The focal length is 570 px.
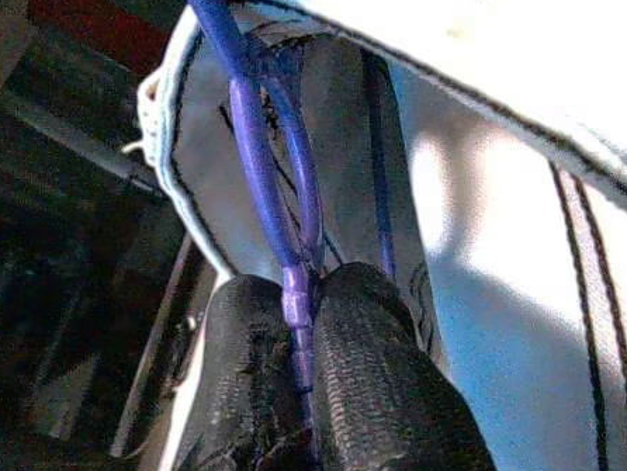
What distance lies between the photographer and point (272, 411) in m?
0.063

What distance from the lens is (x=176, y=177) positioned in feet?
0.362

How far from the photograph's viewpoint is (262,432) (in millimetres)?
60

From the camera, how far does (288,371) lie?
6.9 centimetres

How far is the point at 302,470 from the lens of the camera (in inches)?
2.36

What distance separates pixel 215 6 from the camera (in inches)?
2.92

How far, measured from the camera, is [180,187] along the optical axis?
112mm

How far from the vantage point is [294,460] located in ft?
0.196

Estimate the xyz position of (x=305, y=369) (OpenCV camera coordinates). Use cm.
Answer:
(-0.1, 1.7, 7.1)

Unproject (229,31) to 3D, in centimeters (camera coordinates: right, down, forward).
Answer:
(-1.1, -2.7, 7.7)

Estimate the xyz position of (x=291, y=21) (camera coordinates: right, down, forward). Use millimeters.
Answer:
(-3, -30, 81)

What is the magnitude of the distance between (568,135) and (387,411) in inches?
1.33

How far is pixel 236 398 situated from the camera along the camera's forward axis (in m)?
0.063
